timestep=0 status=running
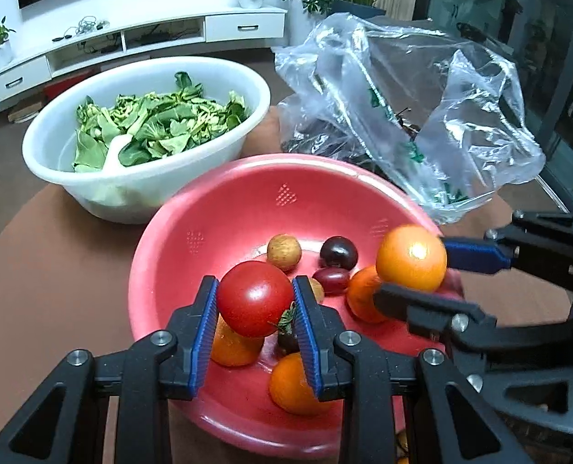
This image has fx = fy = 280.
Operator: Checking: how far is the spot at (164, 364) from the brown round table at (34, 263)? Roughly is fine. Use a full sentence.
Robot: Measured point to point, the spot at (164, 364) and the brown round table at (34, 263) are 22 centimeters apart.
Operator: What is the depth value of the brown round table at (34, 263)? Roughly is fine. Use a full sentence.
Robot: In camera coordinates, the brown round table at (34, 263) has a depth of 18 centimeters.
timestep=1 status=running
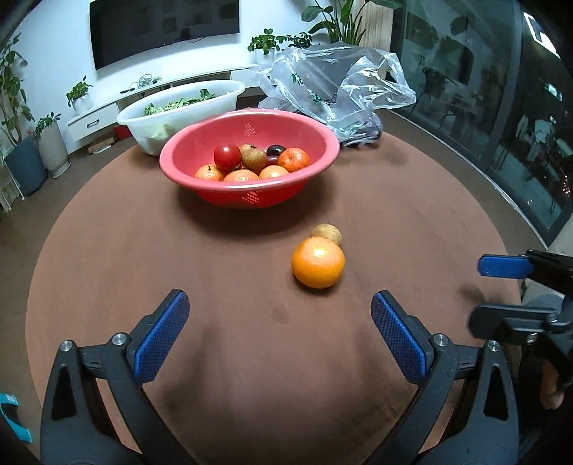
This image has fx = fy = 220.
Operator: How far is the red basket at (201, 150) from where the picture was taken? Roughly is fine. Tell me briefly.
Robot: The red basket at (201, 150) sits 27 centimeters from the camera.
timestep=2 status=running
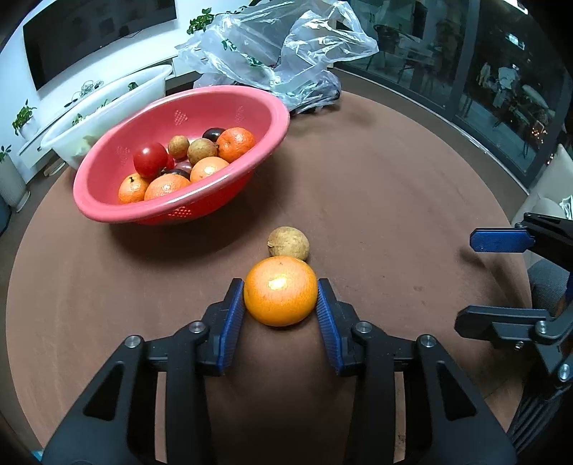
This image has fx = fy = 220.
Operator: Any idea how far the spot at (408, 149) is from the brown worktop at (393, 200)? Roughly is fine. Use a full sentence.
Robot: distance from the spot at (408, 149) to the brown worktop at (393, 200) is roughly 11 centimeters
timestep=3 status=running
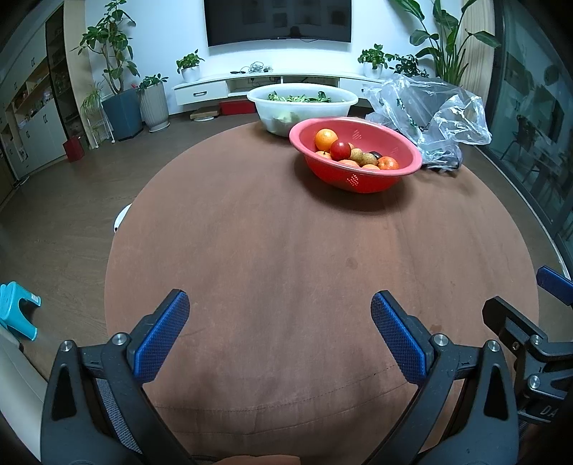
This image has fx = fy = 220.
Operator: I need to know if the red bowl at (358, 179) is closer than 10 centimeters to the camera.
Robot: no
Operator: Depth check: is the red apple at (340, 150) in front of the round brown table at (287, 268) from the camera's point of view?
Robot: no
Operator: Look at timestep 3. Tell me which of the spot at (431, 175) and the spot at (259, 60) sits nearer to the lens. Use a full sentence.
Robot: In the depth comparison of the spot at (431, 175) and the spot at (259, 60), the closer one is the spot at (431, 175).
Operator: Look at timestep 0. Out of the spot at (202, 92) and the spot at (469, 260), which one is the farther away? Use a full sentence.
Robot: In terms of distance to the camera, between the spot at (202, 92) and the spot at (469, 260) the larger belongs to the spot at (202, 92).
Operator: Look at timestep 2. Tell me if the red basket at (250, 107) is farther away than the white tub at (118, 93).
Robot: no
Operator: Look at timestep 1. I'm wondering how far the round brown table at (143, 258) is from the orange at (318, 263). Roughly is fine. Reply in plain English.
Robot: Straight-line distance, the orange at (318, 263) to the round brown table at (143, 258): 16 centimeters.
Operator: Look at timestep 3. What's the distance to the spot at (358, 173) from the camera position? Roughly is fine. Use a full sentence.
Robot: The distance between the lens and the spot at (358, 173) is 22 centimeters.
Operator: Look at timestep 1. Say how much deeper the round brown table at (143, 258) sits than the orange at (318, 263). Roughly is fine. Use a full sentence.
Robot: With the orange at (318, 263) set to zero depth, the round brown table at (143, 258) sits at 4 centimeters.
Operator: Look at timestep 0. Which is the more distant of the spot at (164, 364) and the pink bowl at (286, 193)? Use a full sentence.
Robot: As for the spot at (164, 364) and the pink bowl at (286, 193), the farther away is the pink bowl at (286, 193).
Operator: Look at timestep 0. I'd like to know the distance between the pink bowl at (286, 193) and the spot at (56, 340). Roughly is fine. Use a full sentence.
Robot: In the real scene, the pink bowl at (286, 193) and the spot at (56, 340) are separated by 21 centimeters, point to point.
